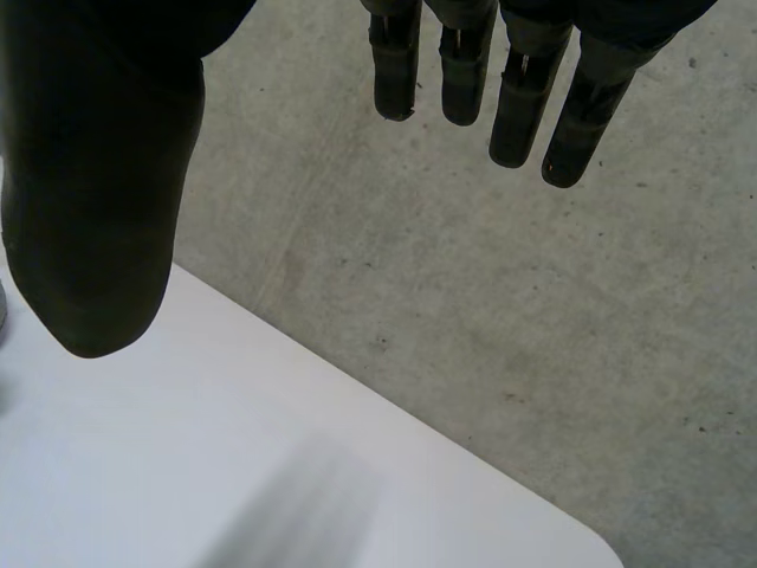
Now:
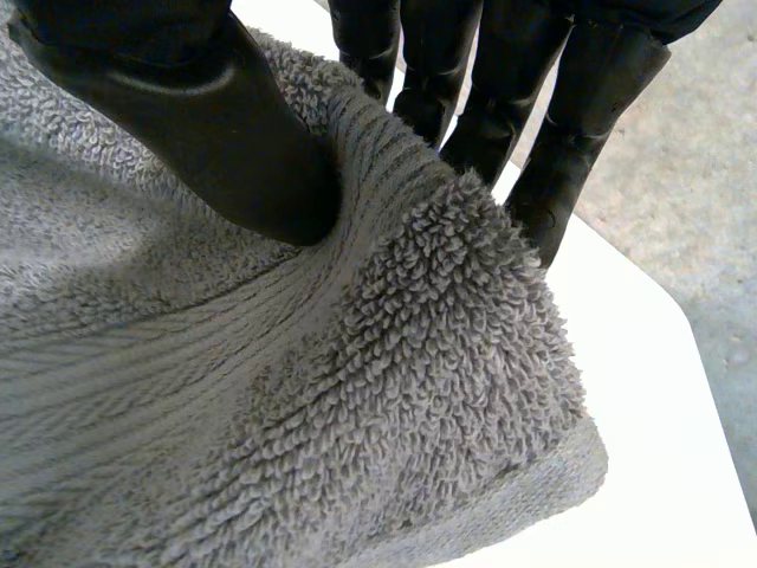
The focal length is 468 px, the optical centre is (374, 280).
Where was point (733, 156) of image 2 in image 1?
[611, 415]
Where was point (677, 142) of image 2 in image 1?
[566, 407]
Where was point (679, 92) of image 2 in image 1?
[556, 371]
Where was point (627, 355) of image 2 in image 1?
out of view
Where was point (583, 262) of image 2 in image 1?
[516, 535]
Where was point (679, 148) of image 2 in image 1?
[569, 411]
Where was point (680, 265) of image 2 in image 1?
[601, 507]
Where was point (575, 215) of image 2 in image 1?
[502, 473]
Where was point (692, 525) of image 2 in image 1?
out of view
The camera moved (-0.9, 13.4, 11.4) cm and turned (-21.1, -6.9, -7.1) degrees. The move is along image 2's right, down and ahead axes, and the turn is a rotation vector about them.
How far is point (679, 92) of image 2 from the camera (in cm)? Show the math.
In image 1: (556, 371)
Lens distortion: small
With the camera's turn undone = (556, 371) rotated by (21.1, 6.9, 7.1) degrees = (619, 224)
Disparity in y = 224 - 92 = 132 px
Pixels from centre = 224 - 280 = -56 px
Depth = (focal length · move down - pixels from centre · move ahead) / disparity = (468 · 13.4 - (-56) · 11.4) / 132 = (6271.2 - (-638.4)) / 132 = 6909.6 / 132 = 52.3 cm
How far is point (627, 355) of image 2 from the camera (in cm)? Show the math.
In image 1: out of view, so can't triangulate
Estimated depth ≈ 40.2 cm
